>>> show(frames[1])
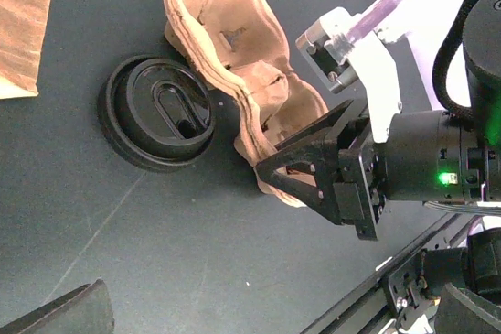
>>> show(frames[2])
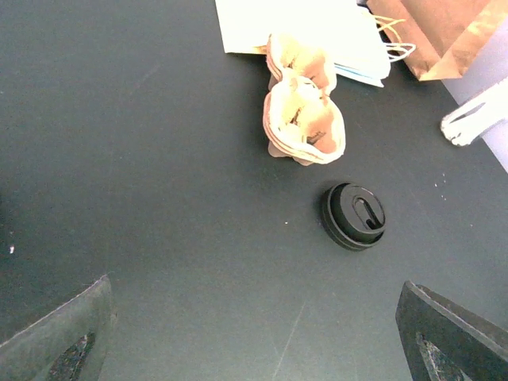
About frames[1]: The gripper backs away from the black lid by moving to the right.
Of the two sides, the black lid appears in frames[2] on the right.
